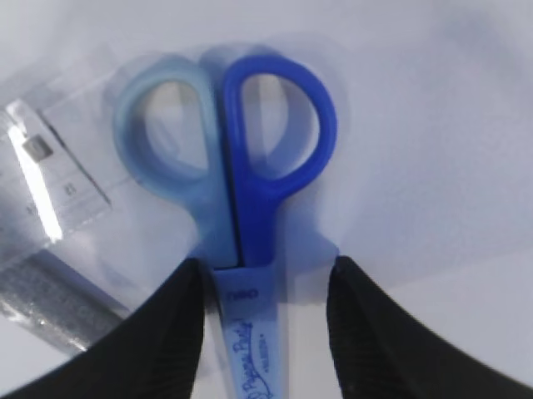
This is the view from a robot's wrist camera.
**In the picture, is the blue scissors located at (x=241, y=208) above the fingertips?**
Yes.

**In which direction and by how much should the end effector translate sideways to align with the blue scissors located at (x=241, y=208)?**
My estimate is 0.6cm left.

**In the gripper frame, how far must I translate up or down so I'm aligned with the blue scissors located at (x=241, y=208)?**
2.4cm up in the tool frame.

